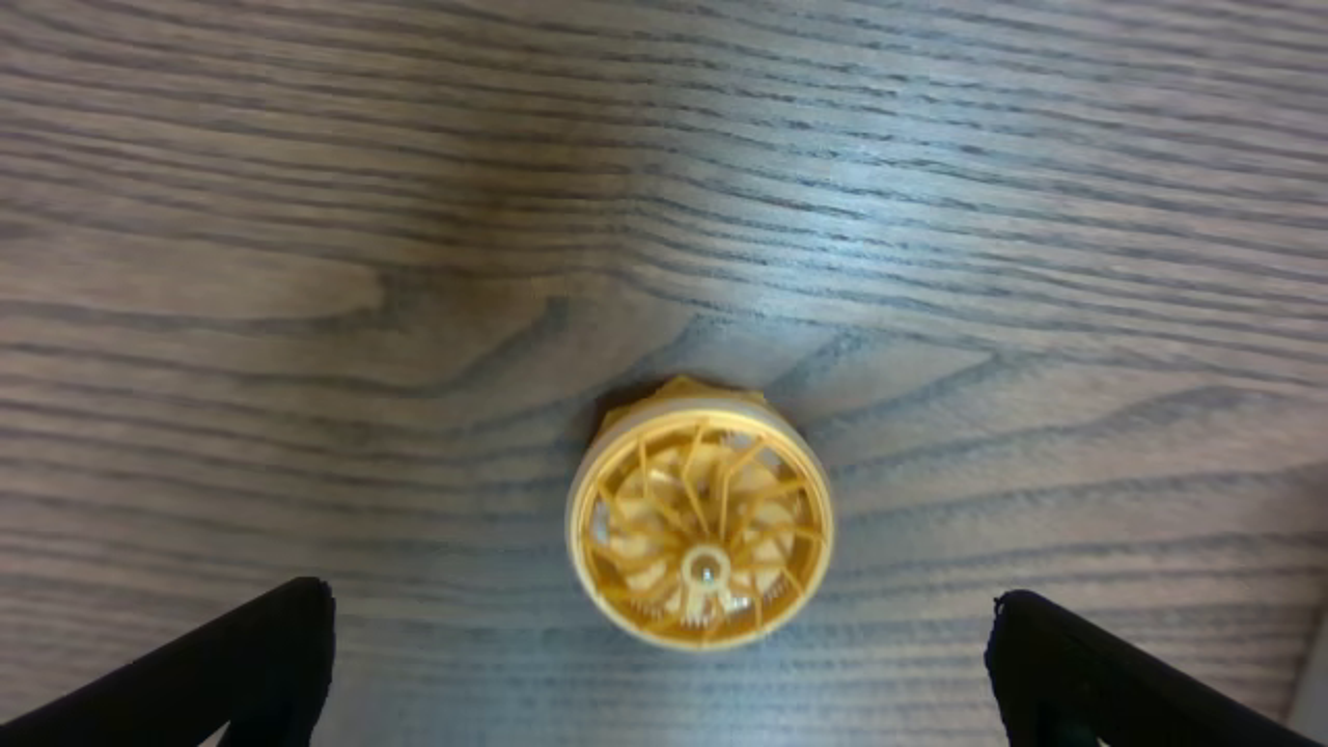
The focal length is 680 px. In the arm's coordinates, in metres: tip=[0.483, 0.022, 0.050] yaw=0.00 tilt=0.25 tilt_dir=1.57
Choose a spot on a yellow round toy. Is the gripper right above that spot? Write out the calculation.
Yellow round toy: pixel (698, 505)
Spot straight below the gripper: (660, 523)
Error right in the picture ≈ 0.007 m
Error up in the picture ≈ 0.004 m
Picture right, in the arm's axes = (cos(yaw), sin(yaw)) = (cos(0.00), sin(0.00)) = (1.000, 0.000)
Picture up, in the arm's axes = (-sin(yaw), cos(yaw)) = (0.000, 1.000)
Move = error right × picture right + error up × picture up = 0.007 × (1.000, 0.000) + 0.004 × (0.000, 1.000) = (0.007, 0.004) m
New position = tip + move = (0.483, 0.022) + (0.007, 0.004) = (0.490, 0.026) m
Length of the move = √(0.007² + 0.004²) = 0.008 m
Lined up (within 0.02 m)? 0.008 < 0.02, so yes
